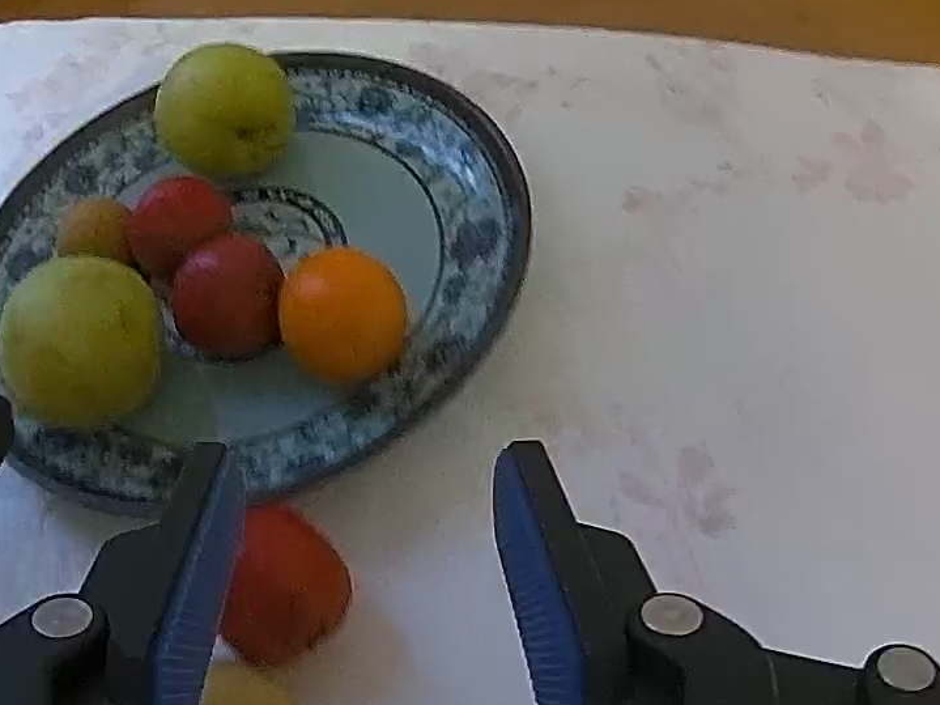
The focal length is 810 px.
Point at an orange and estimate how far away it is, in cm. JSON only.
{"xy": [339, 308], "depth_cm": 18.9}
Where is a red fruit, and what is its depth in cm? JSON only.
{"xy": [288, 591], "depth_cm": 15.0}
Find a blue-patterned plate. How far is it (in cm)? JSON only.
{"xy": [396, 166], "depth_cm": 25.7}
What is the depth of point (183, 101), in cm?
24.4
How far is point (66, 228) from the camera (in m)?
0.234
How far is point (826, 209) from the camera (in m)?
0.222
